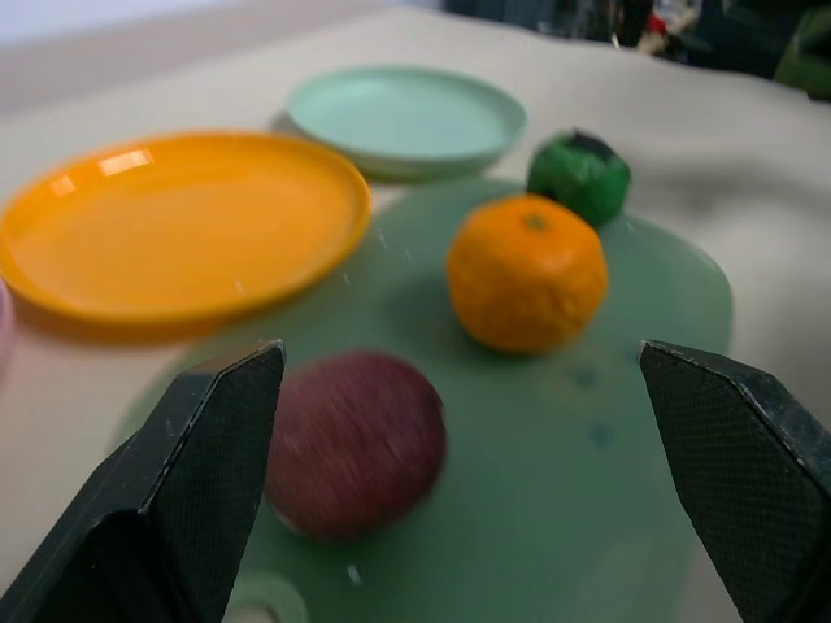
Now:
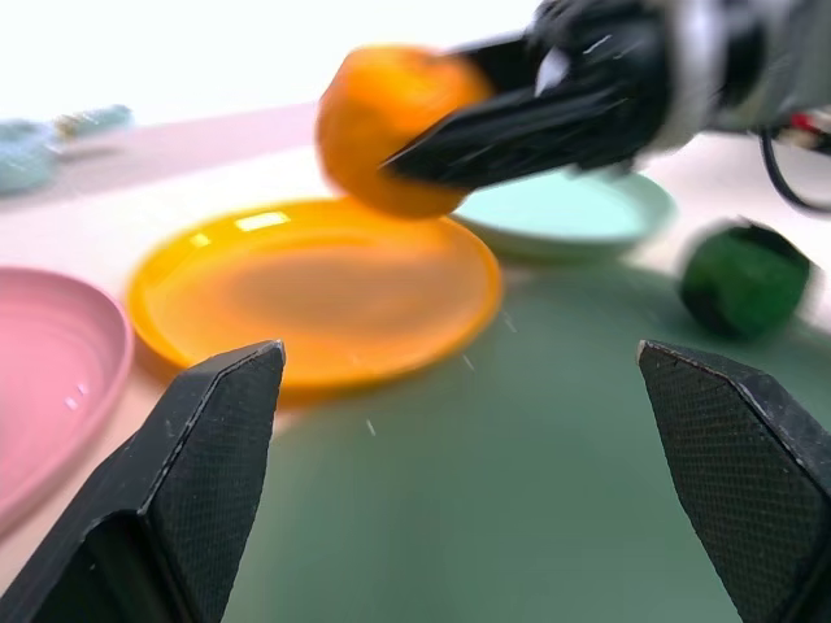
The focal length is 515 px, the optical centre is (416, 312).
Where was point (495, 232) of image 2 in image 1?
[366, 157]
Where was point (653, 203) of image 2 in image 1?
[510, 118]
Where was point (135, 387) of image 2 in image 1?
[22, 338]
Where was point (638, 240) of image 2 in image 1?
[497, 154]
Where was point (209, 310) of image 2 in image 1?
[87, 257]
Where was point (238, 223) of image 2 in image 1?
[102, 165]
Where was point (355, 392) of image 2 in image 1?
[244, 316]
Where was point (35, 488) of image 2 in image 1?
out of view
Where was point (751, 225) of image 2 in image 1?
[577, 134]
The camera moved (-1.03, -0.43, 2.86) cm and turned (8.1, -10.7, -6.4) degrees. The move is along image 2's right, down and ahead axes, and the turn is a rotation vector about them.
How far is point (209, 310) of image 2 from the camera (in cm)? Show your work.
Same point in image 1: (87, 257)
Lens distortion: small
Without the rotation = (87, 257) rotated by (-8.1, 10.7, 6.4) degrees = (215, 304)
Parallax in x = 215 - 209 = 6 px, too small to triangulate
Depth: about 26.1 cm
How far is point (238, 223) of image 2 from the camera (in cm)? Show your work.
Same point in image 1: (102, 165)
Lens distortion: small
Without the rotation = (102, 165) rotated by (-8.1, 10.7, 6.4) degrees = (241, 225)
Parallax in x = 241 - 238 = 3 px, too small to triangulate
Depth: about 32.5 cm
